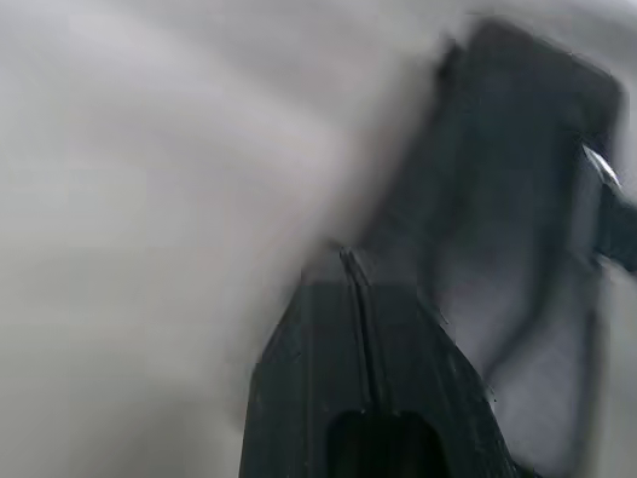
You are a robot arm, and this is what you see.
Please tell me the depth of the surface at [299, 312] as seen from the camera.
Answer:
It's roughly 7.0cm from the lens.
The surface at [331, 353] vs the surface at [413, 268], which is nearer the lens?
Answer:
The surface at [331, 353] is closer.
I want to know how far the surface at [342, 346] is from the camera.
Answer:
It's roughly 6.3cm from the lens.
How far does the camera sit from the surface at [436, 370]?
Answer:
Roughly 6.2cm from the viewpoint.
